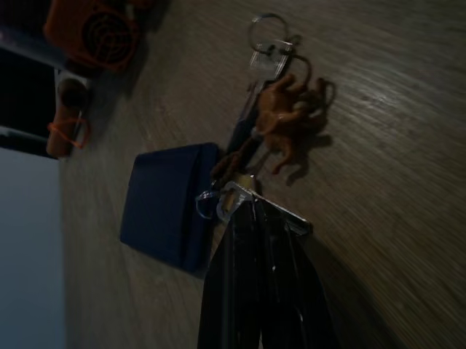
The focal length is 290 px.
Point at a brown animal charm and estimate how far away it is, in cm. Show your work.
Position in the image: (284, 118)
Endpoints: (283, 165), (293, 76)
Size in pixels = √((293 - 283)² + (165 - 76)²) = 90 px
Real size ≈ 3.7 cm
Depth = focal length × real size / size in pixels = 290 × 3.7 / 90 = 11.9 cm
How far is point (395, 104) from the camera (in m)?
0.093
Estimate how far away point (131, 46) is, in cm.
34.5
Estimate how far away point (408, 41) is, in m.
0.093
